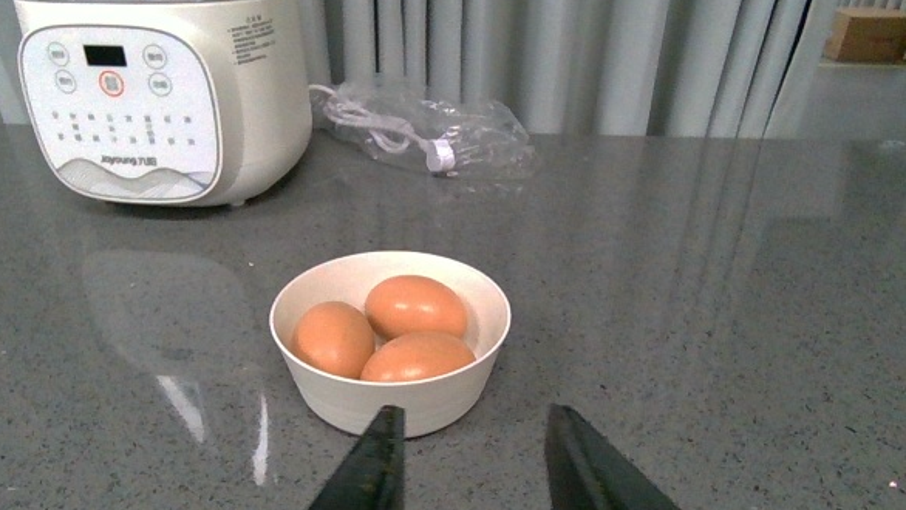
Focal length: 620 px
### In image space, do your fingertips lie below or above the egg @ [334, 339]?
below

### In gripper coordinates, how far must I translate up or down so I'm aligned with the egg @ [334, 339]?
down 9.8 cm

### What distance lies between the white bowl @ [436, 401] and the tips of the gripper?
17.3 cm

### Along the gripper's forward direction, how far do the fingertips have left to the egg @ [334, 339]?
16.3 cm

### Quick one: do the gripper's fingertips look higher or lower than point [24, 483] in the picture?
higher

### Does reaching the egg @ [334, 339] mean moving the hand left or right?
left

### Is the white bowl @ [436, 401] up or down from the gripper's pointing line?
down

